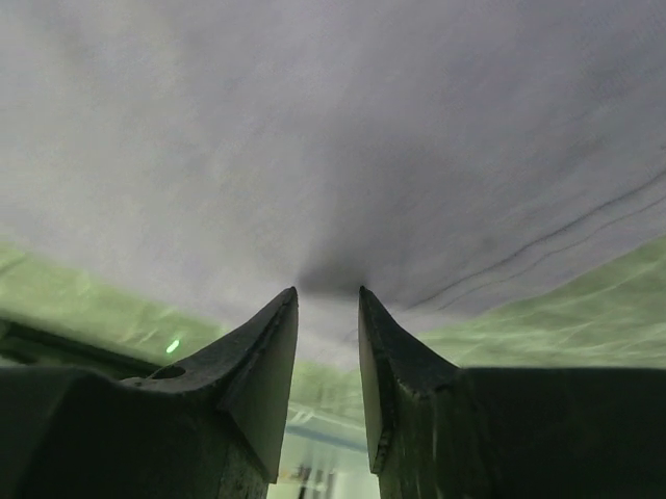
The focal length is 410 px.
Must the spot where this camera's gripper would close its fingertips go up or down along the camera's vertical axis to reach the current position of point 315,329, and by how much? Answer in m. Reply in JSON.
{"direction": "down", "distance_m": 0.019}

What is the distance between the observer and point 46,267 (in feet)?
0.592

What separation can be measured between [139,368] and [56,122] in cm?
22.3

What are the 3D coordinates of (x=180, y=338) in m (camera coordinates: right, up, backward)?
(-0.091, -0.051, -0.230)

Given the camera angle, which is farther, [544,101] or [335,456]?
[335,456]

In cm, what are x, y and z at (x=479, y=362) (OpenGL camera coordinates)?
(6.5, -5.5, -19.4)

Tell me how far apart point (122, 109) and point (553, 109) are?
0.099 meters

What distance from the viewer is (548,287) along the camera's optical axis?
135 millimetres

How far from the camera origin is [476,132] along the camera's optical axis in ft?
0.296

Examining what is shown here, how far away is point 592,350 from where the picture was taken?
0.549 ft

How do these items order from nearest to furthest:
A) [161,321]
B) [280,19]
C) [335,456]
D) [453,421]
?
[453,421] < [280,19] < [161,321] < [335,456]

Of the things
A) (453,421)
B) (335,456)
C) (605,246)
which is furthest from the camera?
(335,456)

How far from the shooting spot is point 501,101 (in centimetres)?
8.3

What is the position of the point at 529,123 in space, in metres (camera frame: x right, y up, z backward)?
(0.040, 0.026, -0.086)

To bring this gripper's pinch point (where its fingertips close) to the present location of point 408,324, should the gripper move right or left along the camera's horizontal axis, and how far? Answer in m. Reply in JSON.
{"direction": "right", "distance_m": 0.033}

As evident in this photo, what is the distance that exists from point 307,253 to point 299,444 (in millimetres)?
391

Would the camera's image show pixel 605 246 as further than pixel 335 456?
No

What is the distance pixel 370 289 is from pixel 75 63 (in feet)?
0.358

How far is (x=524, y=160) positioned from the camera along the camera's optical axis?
0.094m

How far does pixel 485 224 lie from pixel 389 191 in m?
0.029

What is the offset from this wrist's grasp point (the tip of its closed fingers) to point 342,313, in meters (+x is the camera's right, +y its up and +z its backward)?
(0.006, -0.009, -0.022)

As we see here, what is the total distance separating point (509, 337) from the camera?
169 mm

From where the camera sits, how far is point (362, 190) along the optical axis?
110mm

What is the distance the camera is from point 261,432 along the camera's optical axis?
0.085 m

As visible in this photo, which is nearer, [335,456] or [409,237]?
[409,237]

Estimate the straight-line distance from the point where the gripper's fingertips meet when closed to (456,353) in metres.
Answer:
0.078

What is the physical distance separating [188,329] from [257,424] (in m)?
0.148
